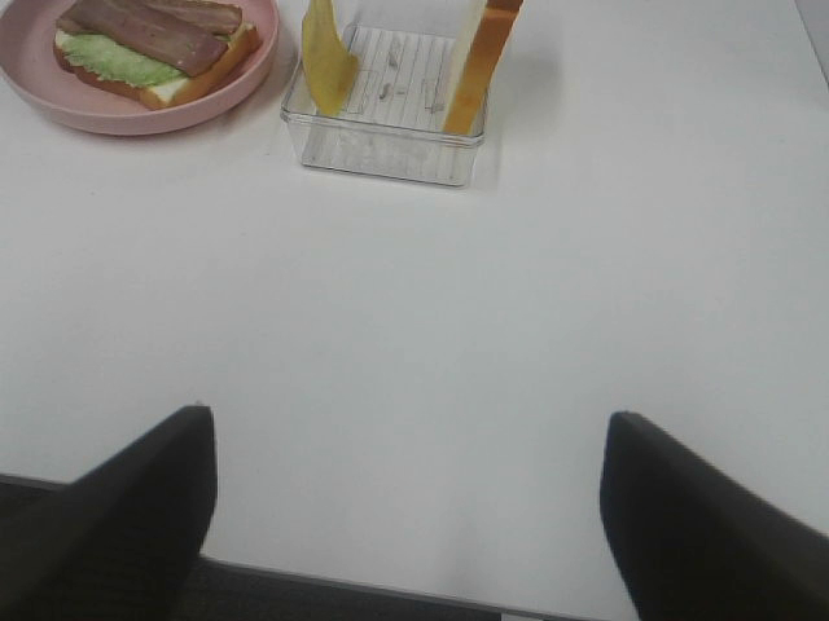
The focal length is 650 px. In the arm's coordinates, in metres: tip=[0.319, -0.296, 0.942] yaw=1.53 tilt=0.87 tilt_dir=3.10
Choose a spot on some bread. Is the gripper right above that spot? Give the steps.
Bread: pixel (185, 89)
Where the gripper would land: (404, 572)
Error right in the picture ≈ -0.155 m
Error up in the picture ≈ 0.312 m
Picture right, in the arm's axes = (cos(yaw), sin(yaw)) = (cos(1.53), sin(1.53)) = (0.041, 0.999)
Picture up, in the arm's axes = (-sin(yaw), cos(yaw)) = (-0.999, 0.041)
Move = error right * picture right + error up * picture up = -0.155 * (0.041, 0.999) + 0.312 * (-0.999, 0.041) = (-0.318, -0.142) m
New position = tip + move = (0.319, -0.296) + (-0.318, -0.142) = (0.001, -0.438) m
Length of the move = sqrt((-0.318)^2 + (-0.142)^2) = 0.348 m
Lined up (within 0.02 m)? 0.348 >= 0.02, so no
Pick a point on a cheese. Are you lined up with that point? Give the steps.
Cheese: pixel (329, 65)
Where the gripper would land: (404, 572)
Error right in the picture ≈ -0.056 m
Error up in the picture ≈ 0.340 m
Picture right, in the arm's axes = (cos(yaw), sin(yaw)) = (cos(1.53), sin(1.53)) = (0.041, 0.999)
Picture up, in the arm's axes = (-sin(yaw), cos(yaw)) = (-0.999, 0.041)
Move = error right * picture right + error up * picture up = -0.056 * (0.041, 0.999) + 0.340 * (-0.999, 0.041) = (-0.342, -0.042) m
New position = tip + move = (0.319, -0.296) + (-0.342, -0.042) = (-0.023, -0.338) m
Length of the move = sqrt((-0.342)^2 + (-0.042)^2) = 0.345 m
Lined up (within 0.02 m)? 0.345 >= 0.02, so no
